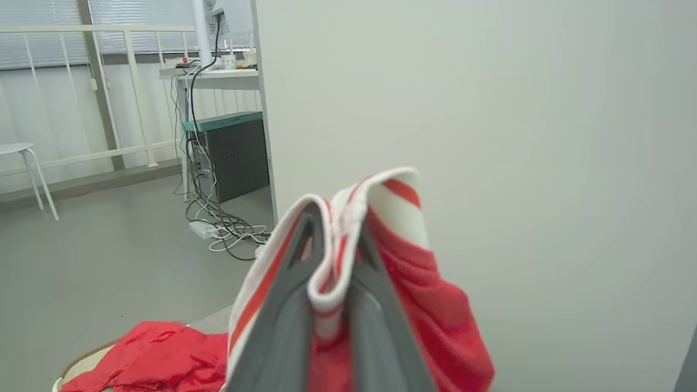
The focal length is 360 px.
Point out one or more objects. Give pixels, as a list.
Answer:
- jersey (427,316)

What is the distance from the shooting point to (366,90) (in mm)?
779

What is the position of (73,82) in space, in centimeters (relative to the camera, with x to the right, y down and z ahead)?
(-180.5, -74.9, 226.1)

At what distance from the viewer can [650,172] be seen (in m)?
0.48

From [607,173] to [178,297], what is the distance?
54.30 inches

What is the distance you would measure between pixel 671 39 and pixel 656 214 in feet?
0.73

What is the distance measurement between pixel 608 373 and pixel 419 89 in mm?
568

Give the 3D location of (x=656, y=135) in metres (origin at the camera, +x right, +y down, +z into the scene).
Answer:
(0.396, -0.078, 0.464)

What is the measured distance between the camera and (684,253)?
47.0 centimetres

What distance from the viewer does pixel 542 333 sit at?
62.6 centimetres

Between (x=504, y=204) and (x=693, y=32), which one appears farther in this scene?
(x=504, y=204)

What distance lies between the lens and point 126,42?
2322 mm

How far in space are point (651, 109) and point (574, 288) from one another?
283mm

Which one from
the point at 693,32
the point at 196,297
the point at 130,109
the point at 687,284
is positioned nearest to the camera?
the point at 693,32

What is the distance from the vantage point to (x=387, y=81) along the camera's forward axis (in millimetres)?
738

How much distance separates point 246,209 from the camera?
2108 millimetres

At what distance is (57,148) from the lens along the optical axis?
7.520 feet

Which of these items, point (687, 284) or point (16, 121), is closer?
point (687, 284)
